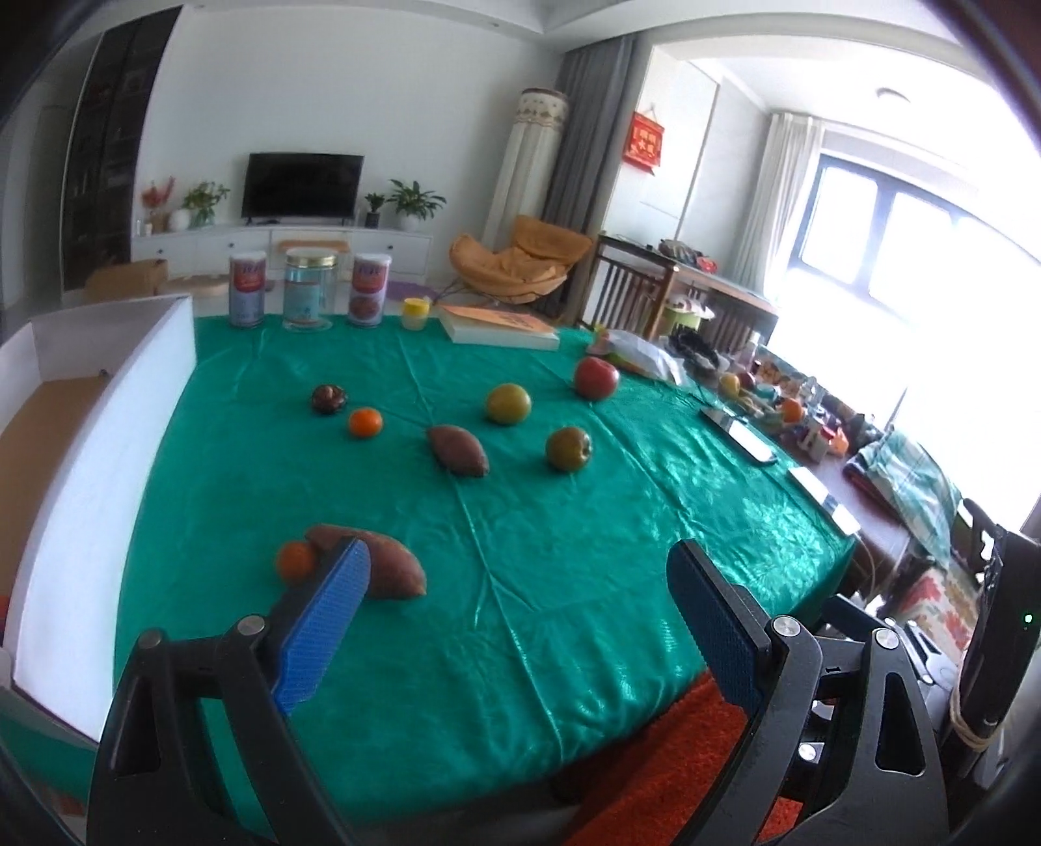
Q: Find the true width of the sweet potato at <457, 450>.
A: 4.3 cm.
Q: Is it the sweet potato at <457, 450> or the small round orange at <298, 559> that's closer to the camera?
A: The small round orange.
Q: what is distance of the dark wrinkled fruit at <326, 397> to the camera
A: 40.4 cm.
